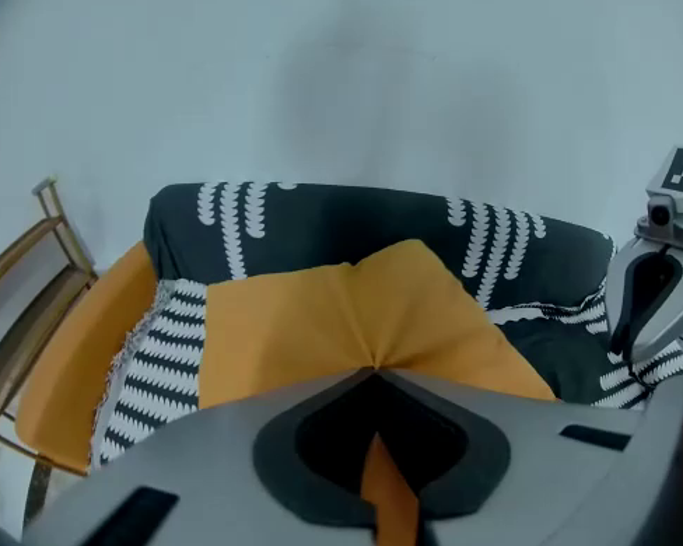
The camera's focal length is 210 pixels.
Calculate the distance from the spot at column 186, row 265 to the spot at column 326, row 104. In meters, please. Approx. 0.486 m
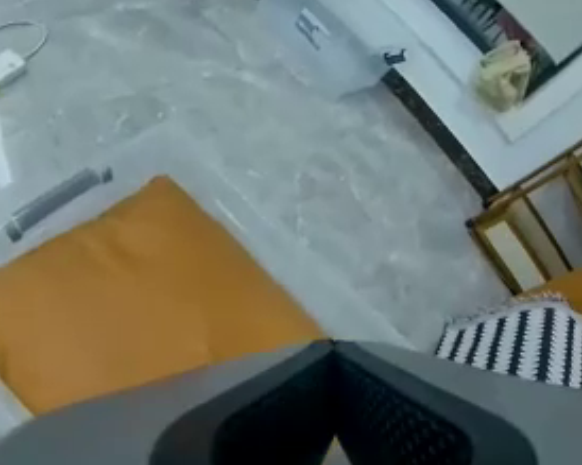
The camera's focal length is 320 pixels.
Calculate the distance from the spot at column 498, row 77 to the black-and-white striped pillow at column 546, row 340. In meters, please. Approx. 0.920 m
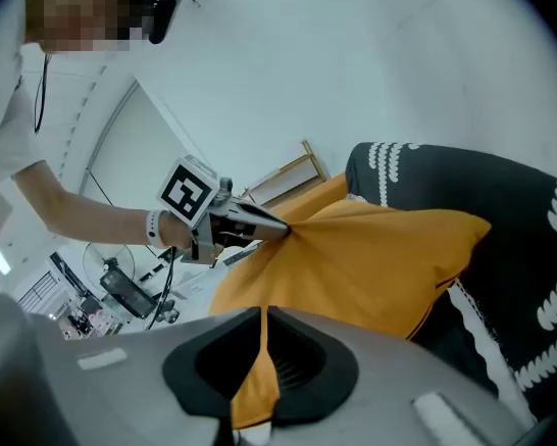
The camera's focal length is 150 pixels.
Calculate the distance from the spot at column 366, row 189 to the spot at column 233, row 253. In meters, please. Approx. 1.594 m
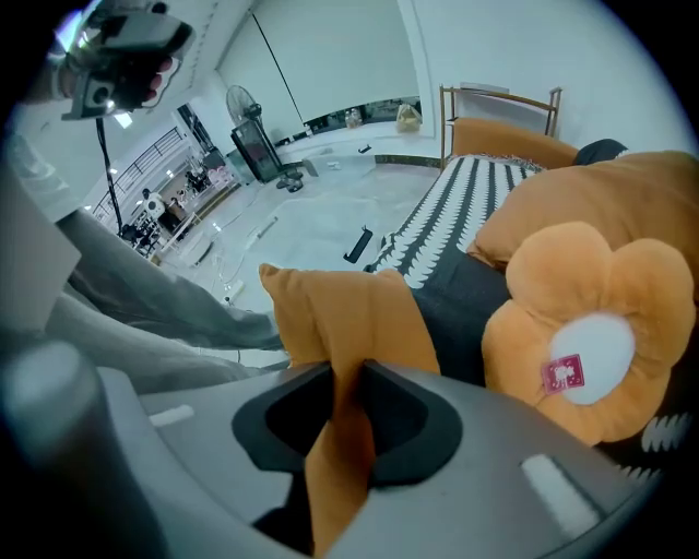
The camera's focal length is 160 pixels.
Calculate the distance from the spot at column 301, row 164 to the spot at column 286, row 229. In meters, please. Approx. 2.016 m
